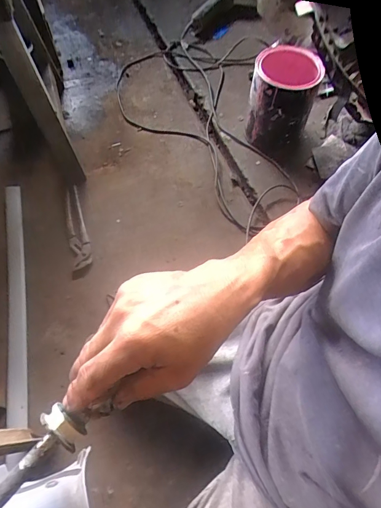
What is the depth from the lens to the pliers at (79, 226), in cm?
90.7
